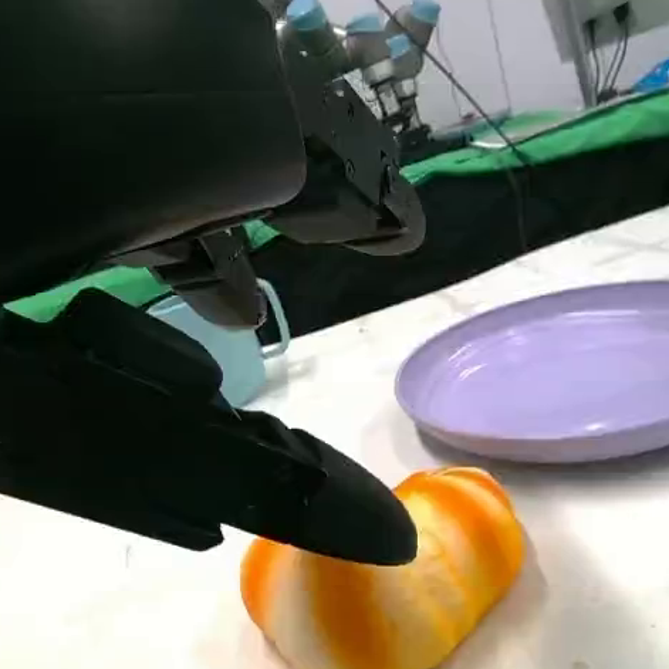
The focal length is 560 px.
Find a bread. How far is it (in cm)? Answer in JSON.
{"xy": [394, 591], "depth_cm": 16.7}
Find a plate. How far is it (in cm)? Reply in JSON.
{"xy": [591, 371], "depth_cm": 32.9}
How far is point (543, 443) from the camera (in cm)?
23.0
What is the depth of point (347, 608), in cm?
16.5
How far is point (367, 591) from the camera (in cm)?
16.7
